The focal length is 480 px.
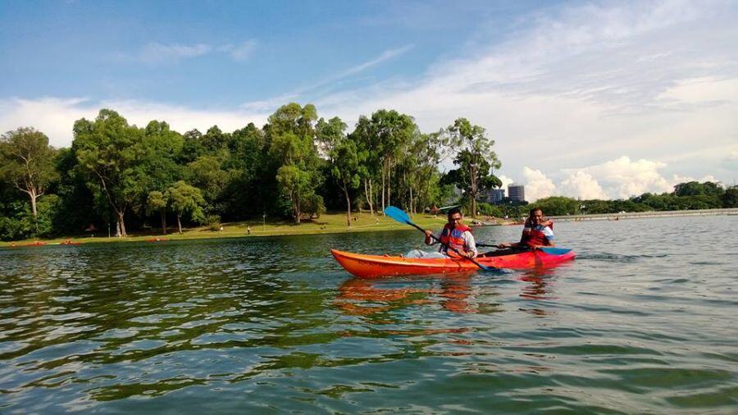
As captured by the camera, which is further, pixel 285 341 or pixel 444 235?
pixel 444 235

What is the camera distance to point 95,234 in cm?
6931

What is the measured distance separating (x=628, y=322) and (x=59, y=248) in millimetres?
52534

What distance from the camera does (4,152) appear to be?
6469 centimetres

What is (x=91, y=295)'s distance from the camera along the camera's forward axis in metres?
14.6

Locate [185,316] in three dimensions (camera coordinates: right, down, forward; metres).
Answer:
(-4.06, 2.42, 10.66)

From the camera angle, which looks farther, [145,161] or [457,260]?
[145,161]

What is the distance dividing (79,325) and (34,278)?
1297 centimetres

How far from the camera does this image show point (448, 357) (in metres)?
6.78

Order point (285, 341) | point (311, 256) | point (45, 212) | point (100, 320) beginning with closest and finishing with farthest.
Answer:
point (285, 341) < point (100, 320) < point (311, 256) < point (45, 212)

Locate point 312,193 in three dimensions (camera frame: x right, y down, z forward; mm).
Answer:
(-8283, -1967, 69938)

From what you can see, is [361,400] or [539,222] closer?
[361,400]

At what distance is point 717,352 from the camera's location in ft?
21.4

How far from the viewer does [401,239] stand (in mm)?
39531

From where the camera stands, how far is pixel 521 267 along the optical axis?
16578mm

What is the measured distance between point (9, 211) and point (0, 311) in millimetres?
71790

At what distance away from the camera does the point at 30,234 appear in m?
65.6

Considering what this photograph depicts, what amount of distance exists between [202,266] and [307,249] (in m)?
8.86

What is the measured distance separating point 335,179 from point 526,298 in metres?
69.2

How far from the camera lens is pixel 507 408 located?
16.7ft

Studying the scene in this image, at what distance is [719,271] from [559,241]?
1819 centimetres

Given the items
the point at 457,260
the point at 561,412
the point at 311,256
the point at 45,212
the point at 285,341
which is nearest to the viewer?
the point at 561,412

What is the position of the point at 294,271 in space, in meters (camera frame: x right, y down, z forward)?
(-2.90, 2.48, 18.78)
